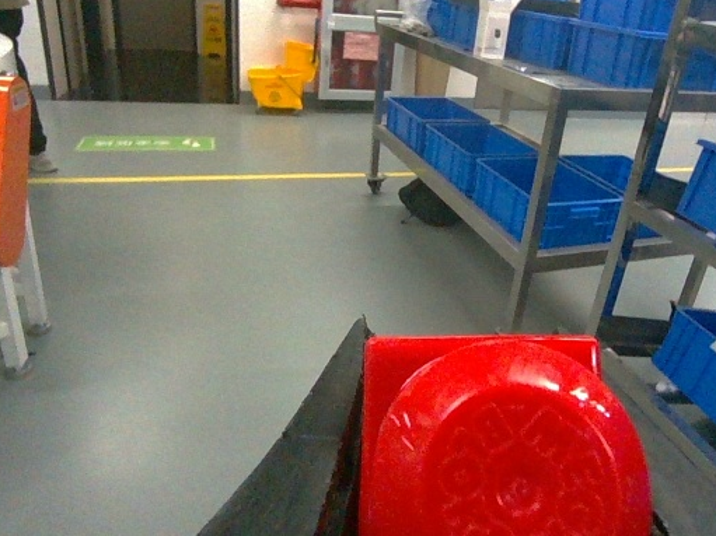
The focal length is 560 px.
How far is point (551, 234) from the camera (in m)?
1.709
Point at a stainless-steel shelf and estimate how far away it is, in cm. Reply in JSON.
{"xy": [552, 90], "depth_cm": 150.6}
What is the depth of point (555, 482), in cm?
6.0
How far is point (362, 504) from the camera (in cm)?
6.6
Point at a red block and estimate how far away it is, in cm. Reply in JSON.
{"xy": [505, 444], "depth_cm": 6.3}
